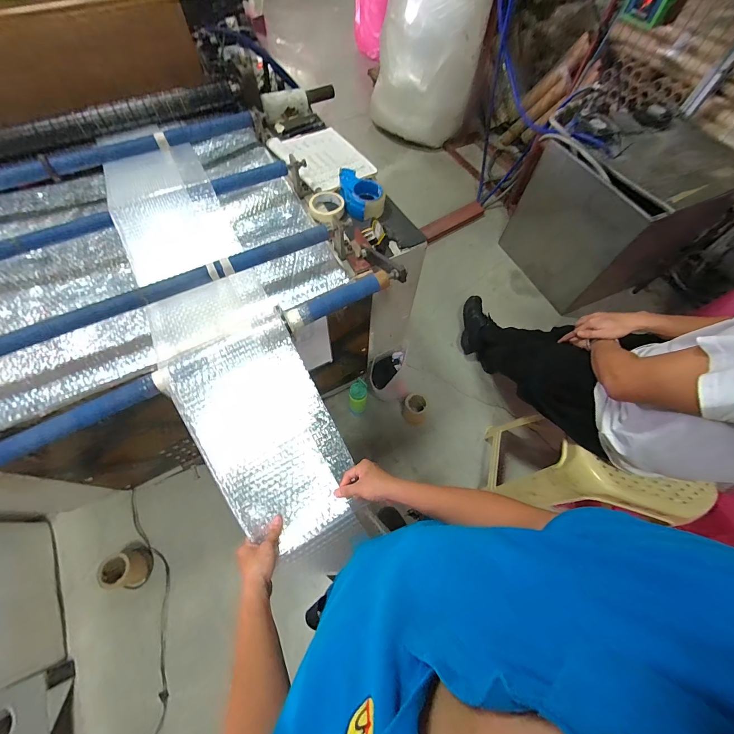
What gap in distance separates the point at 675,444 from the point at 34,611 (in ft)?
5.874

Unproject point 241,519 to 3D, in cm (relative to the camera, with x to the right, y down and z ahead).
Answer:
(-21.5, 26.2, 54.5)

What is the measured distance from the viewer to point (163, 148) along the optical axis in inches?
34.74

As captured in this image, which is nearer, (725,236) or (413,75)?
(725,236)

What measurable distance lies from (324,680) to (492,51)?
293.3cm

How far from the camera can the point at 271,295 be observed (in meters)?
0.737

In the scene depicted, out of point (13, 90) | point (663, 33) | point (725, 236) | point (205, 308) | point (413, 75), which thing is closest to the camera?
point (205, 308)

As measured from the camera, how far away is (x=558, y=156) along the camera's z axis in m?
1.430

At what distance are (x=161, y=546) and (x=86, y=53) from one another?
1577mm

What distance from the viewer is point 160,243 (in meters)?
0.718

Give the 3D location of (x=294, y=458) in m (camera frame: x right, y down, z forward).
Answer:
(-0.135, 0.170, 0.587)

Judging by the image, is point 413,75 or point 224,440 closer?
point 224,440

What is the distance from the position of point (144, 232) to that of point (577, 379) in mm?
1049

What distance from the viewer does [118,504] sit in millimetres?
1204

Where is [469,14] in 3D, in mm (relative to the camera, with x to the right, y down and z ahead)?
(557, -1918, 1730)

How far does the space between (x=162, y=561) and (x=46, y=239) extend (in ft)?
3.580

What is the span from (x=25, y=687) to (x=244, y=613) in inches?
41.99

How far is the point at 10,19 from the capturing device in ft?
2.608

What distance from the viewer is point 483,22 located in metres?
1.735

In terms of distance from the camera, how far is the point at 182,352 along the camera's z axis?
574 mm

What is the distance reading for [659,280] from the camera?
5.828ft

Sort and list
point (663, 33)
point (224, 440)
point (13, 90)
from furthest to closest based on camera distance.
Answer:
point (663, 33)
point (13, 90)
point (224, 440)

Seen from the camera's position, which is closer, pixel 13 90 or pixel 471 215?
pixel 13 90
